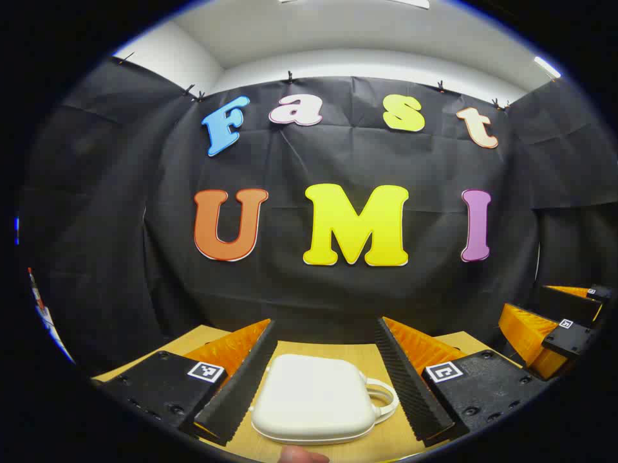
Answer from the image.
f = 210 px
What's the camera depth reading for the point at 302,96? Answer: 68.0 centimetres
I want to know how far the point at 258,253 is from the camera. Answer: 66.7 centimetres
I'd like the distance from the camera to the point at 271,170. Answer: 67.7 centimetres
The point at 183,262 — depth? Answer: 68.4 centimetres
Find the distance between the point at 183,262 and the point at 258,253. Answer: 33.2 centimetres
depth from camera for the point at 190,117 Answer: 71.9 centimetres
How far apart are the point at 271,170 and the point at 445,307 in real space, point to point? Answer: 84.9 centimetres
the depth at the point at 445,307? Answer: 57.9 centimetres
